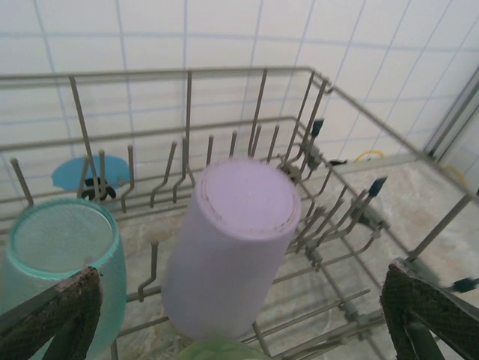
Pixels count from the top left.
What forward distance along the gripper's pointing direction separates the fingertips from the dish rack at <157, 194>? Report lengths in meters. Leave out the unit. 0.262
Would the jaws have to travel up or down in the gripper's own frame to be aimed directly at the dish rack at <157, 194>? down
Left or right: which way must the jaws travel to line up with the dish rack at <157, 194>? left
